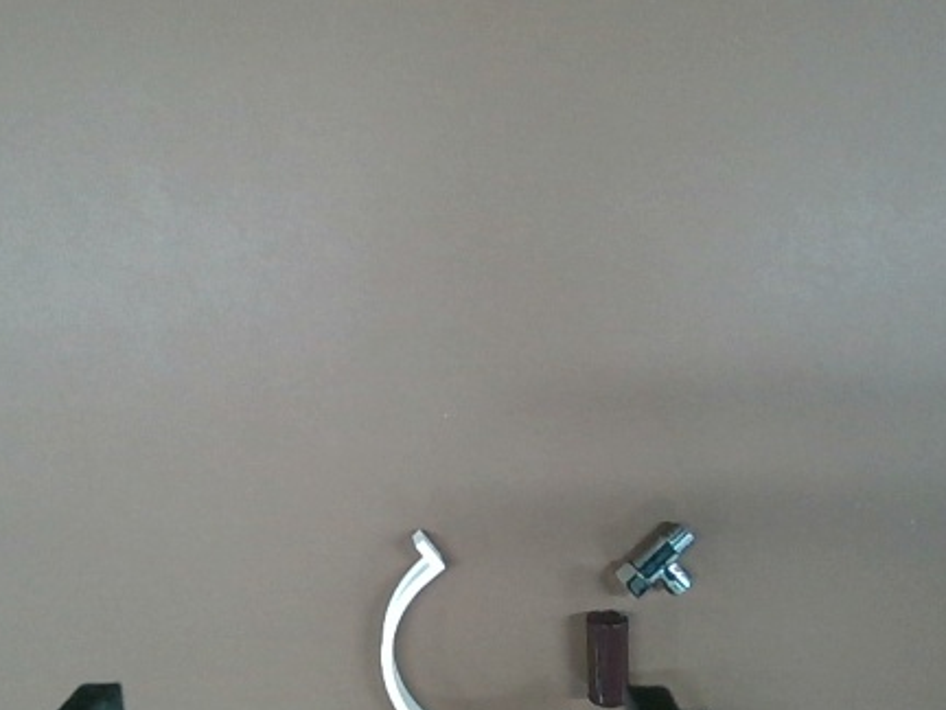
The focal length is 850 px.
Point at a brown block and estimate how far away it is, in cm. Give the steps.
Location: (607, 658)
Edges: (607, 610), (607, 706)
Apparent span = 706 - 610 = 96 px
True span ≈ 6.7 cm
Distance from the camera = focal length · true span / apparent span = 850 · 6.7 / 96 = 59.3 cm
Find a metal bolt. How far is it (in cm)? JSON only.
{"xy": [662, 562], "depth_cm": 58.5}
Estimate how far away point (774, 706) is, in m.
0.62
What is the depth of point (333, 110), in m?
0.56
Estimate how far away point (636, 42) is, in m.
0.56
